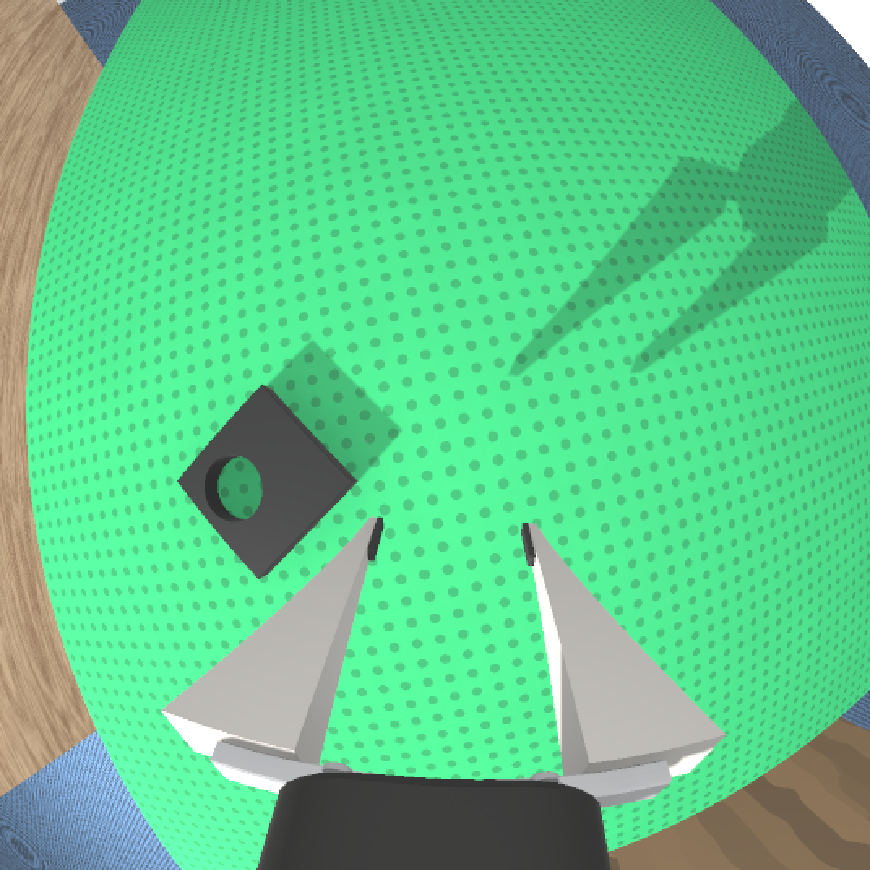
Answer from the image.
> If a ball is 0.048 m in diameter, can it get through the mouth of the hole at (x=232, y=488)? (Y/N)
N
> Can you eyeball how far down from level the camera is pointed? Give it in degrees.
About 85°
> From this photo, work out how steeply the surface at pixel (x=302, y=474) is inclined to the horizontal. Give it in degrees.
About 0°
